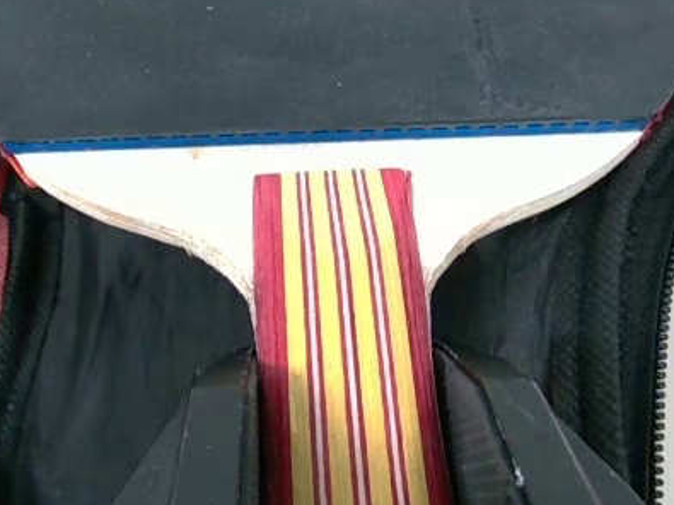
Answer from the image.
depth of the spot at pixel column 340, row 101
[1] 347 mm [2] 118 mm [3] 202 mm
Answer:
[2]
How far back from the lens is the spot at pixel column 599, row 415?
[1] 112 mm [2] 59 mm
Answer:
[1]
Of the spot at pixel column 87, row 147 and the spot at pixel column 591, row 492, is the latter farther from the camera?
[1] No [2] Yes
Answer:
[1]
I'd like the distance from the camera to the spot at pixel column 70, row 188.
[1] 153 mm [2] 108 mm
Answer:
[2]
What is the depth value of the spot at pixel column 656, row 91?
[1] 178 mm [2] 125 mm
Answer:
[2]
At what distance from the camera does the spot at pixel column 195, row 116 appear?
[1] 57 mm [2] 14 mm [3] 115 mm [4] 28 mm
Answer:
[3]
what's the real distance the spot at pixel column 195, row 116 to the spot at pixel column 656, row 91
[1] 81 mm [2] 126 mm
Answer:
[1]
